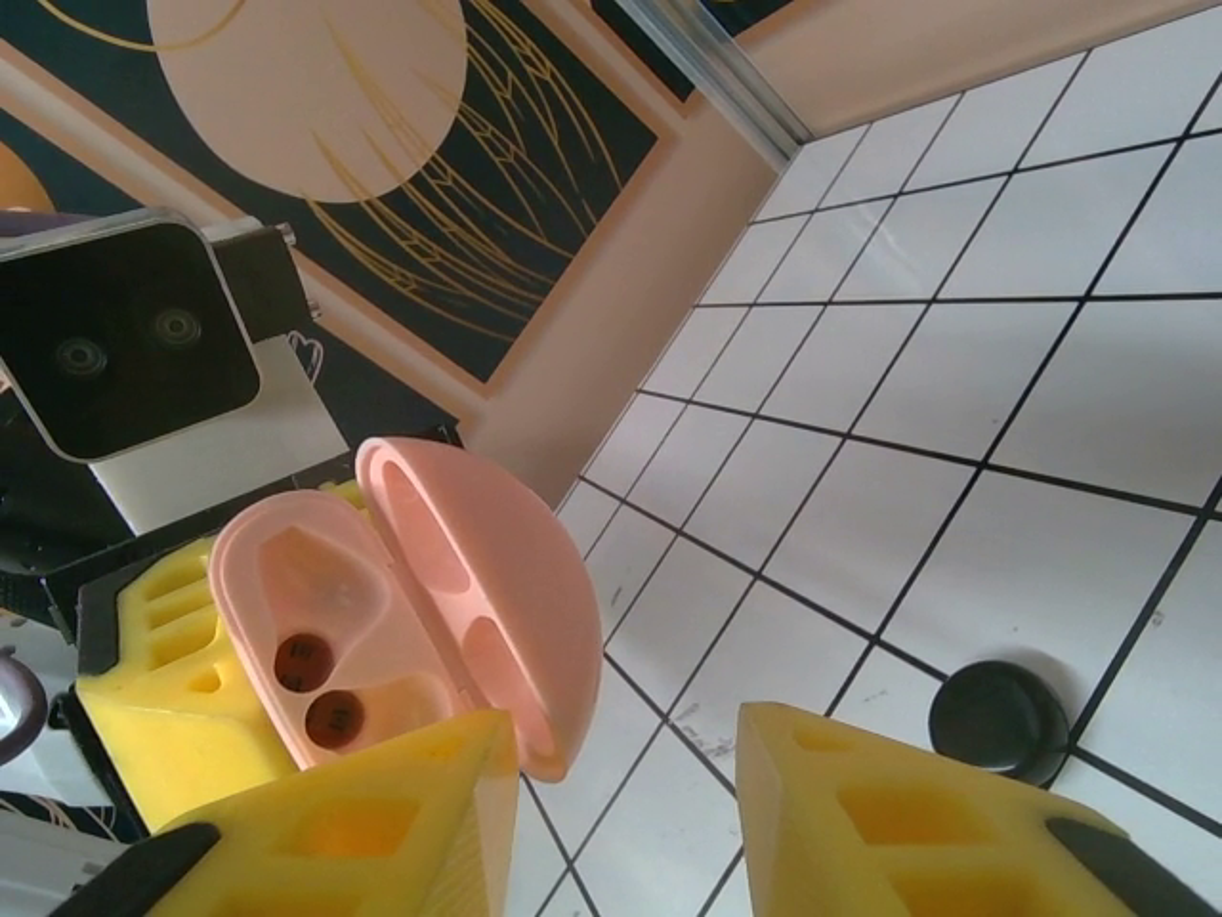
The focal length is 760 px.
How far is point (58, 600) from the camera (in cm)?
15.0
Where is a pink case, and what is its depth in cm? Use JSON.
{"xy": [413, 619], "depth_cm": 9.8}
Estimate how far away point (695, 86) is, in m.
0.77
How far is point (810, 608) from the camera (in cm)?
40.3
